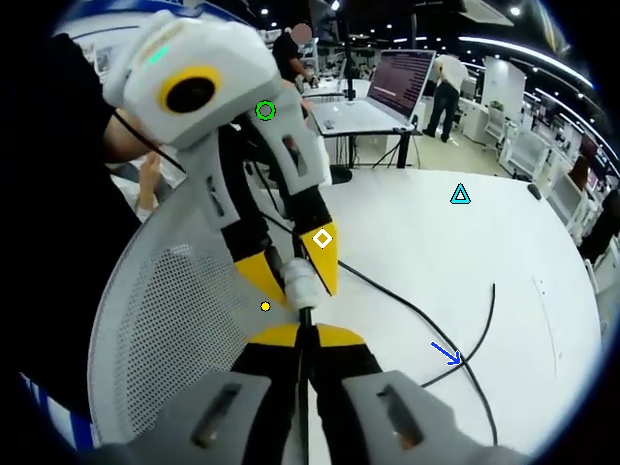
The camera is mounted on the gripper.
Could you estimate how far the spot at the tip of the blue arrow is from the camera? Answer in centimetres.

The camera's distance to the spot at the tip of the blue arrow comes out to 21.2 cm.

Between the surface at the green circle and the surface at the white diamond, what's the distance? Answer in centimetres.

A straight line from the surface at the green circle to the surface at the white diamond would be 8.3 cm long.

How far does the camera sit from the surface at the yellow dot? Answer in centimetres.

The camera's distance to the surface at the yellow dot comes out to 27.3 cm.

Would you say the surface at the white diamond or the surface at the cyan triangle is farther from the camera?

Out of the surface at the white diamond and the surface at the cyan triangle, the one further from the camera is the surface at the cyan triangle.

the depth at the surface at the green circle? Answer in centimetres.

The image puts the surface at the green circle at a depth of 10.1 cm.

